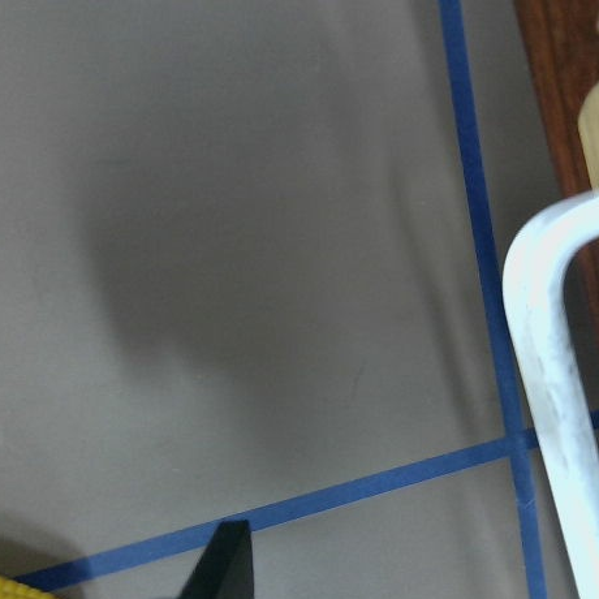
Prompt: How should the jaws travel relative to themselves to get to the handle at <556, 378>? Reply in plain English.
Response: Move the gripper 0.025m to the right, 0.047m up and 0.026m back.

